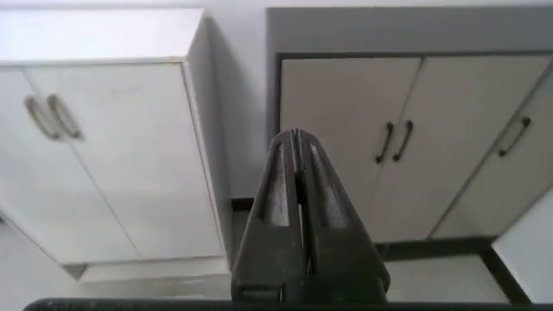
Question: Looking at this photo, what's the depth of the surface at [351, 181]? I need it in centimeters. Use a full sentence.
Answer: The surface at [351, 181] appears at a camera distance of 70.6 centimeters.

